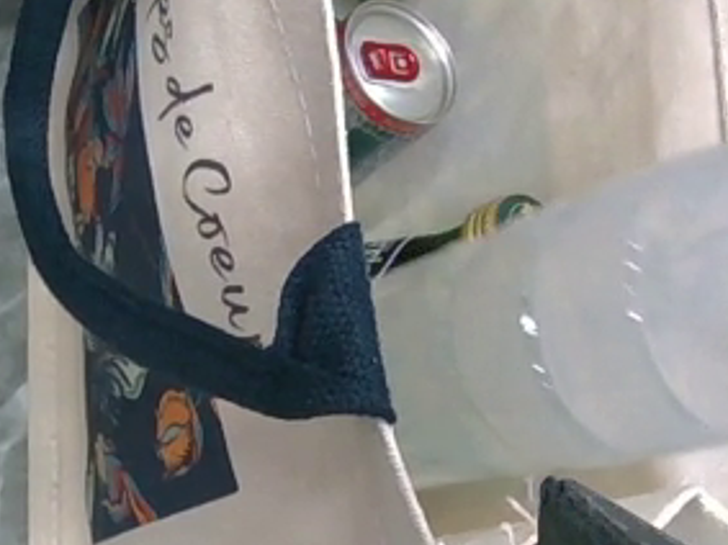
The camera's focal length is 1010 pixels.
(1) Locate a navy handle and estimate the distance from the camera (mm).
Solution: x=150, y=335, 215 mm
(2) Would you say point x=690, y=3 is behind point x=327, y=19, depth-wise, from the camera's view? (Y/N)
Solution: Y
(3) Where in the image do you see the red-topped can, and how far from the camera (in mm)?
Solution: x=397, y=65, 382 mm
